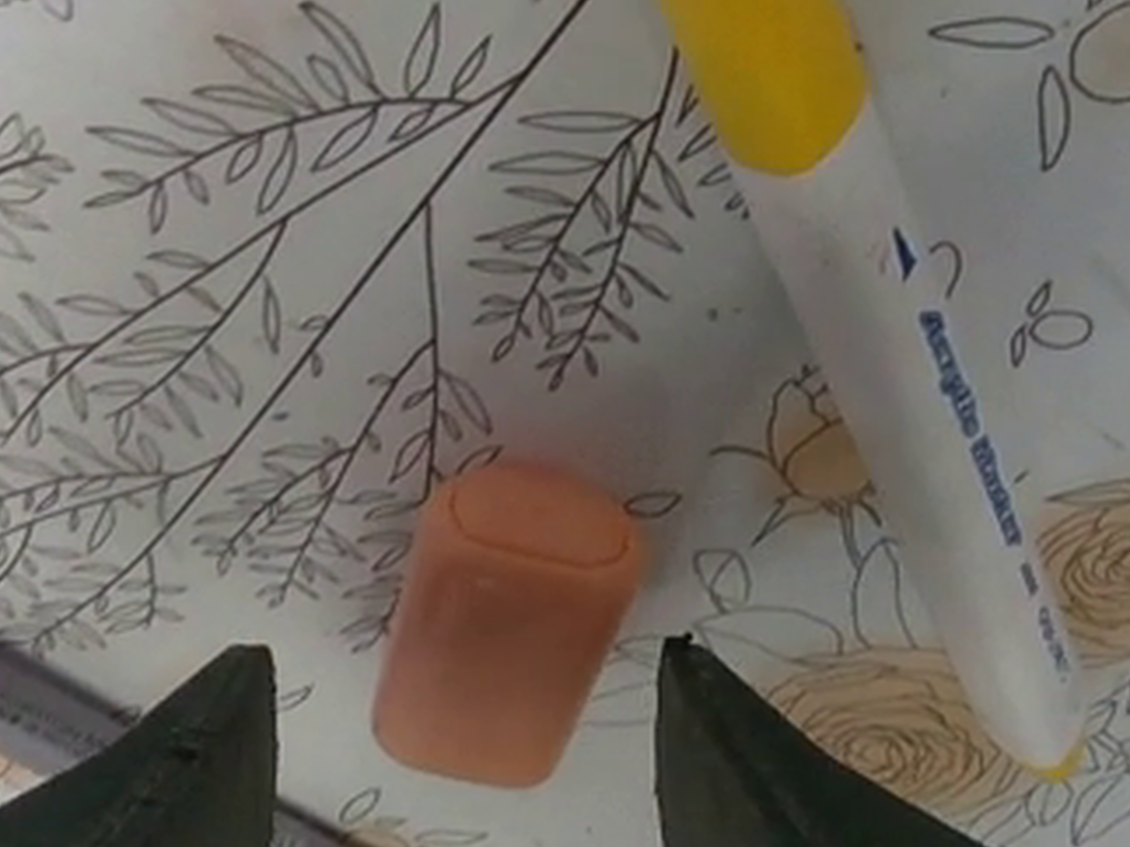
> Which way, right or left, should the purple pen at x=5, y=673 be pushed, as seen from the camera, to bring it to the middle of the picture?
Right.
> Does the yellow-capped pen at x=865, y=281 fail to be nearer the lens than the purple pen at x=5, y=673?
No.
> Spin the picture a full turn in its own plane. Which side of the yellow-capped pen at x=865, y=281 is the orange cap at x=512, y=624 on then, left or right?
Left.
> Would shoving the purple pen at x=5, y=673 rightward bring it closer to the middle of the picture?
Yes.
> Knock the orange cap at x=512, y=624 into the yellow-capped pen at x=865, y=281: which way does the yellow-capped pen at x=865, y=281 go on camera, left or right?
Right.
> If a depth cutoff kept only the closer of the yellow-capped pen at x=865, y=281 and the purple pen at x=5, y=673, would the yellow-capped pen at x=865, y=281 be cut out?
No.
